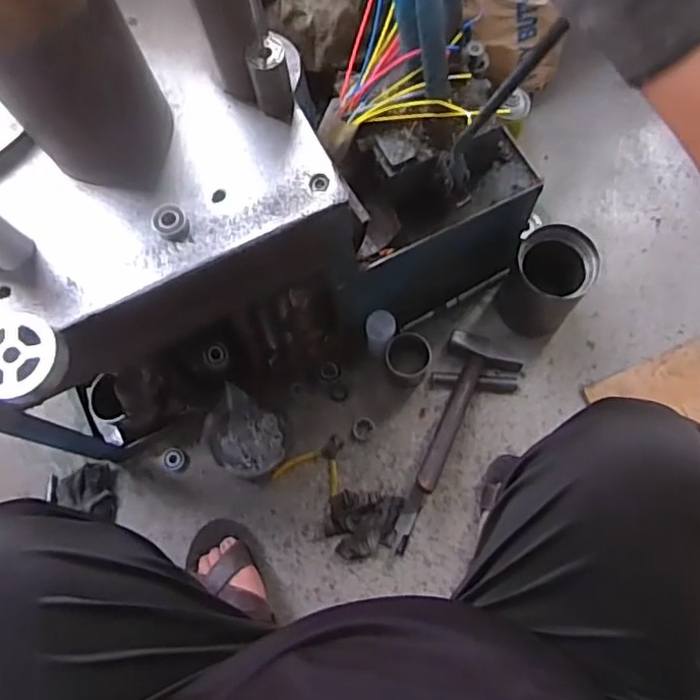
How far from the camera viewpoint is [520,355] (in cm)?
99.2

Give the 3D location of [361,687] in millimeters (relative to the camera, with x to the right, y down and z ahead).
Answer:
(8, 208, 376)

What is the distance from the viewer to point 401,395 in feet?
3.282

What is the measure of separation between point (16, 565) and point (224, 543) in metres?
0.451

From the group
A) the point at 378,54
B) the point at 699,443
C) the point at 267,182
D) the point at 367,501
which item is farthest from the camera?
the point at 367,501

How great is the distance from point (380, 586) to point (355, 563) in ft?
0.163

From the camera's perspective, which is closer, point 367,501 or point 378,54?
point 378,54

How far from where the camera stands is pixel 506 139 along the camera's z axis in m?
0.832

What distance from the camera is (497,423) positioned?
97.3 cm

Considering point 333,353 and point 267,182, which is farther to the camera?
point 333,353

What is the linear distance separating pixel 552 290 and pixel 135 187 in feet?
2.174

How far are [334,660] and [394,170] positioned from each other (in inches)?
20.93

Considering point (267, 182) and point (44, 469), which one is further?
point (44, 469)

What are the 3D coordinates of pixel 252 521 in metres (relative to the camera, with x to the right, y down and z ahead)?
(-0.149, 0.265, 0.949)

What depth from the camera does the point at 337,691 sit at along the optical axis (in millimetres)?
376

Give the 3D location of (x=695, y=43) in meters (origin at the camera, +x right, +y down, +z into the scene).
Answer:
(0.152, -0.135, 0.259)

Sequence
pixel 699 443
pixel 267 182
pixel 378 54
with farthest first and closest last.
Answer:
pixel 378 54, pixel 267 182, pixel 699 443

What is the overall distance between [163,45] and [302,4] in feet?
0.623

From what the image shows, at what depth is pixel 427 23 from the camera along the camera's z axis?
1.956 ft

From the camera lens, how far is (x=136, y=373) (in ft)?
2.861

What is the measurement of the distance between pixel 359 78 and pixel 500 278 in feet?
1.433

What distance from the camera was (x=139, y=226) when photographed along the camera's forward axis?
2.024 ft

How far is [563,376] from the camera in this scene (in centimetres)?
99.7
